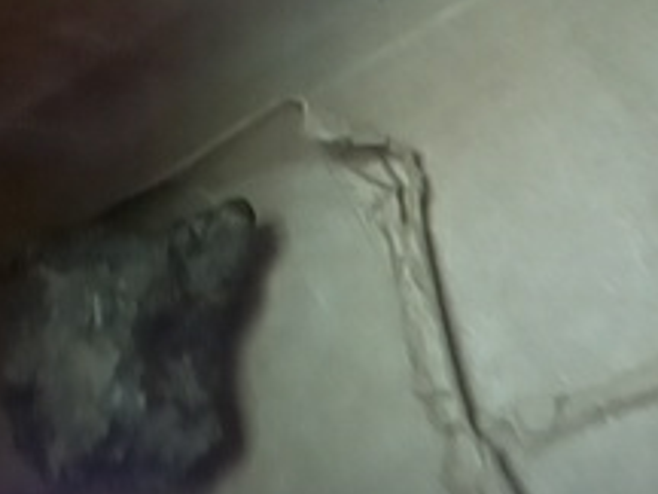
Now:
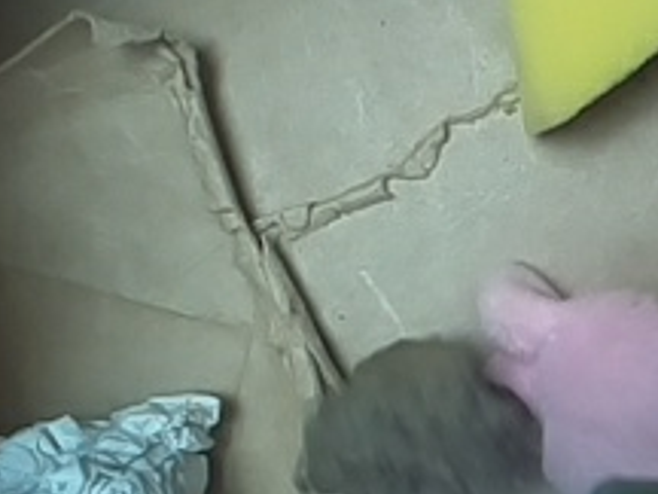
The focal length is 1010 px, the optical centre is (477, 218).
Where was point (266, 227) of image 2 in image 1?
[492, 429]
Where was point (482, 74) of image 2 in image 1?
out of view
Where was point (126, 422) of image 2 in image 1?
out of view
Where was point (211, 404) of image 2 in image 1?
out of view
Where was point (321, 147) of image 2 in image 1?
[577, 316]
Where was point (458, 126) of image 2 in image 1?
out of view
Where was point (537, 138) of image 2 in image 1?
out of view
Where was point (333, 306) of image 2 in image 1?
out of view
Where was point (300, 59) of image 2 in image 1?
[549, 191]
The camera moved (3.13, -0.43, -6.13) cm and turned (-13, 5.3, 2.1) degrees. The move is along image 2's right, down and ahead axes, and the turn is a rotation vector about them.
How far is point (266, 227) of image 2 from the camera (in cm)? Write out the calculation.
In image 1: (492, 429)
Lens distortion: small
Corrected for the turn = (492, 429) rotated by (13, -5.3, -2.1) degrees = (402, 198)
Shift in x = 402 - 266 = 136 px
Pixels from centre = 402 - 477 = -75 px
Depth = (focal length * move right - pixels from centre * move ahead) / shift = (1010 * 3.13 - (-75) * (-6.13)) / 136 = (3161.3 - 459.75) / 136 = 2701.55 / 136 = 19.9 cm
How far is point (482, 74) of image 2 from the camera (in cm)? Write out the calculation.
In image 1: out of view, so can't triangulate
Depth by eye: about 19.4 cm
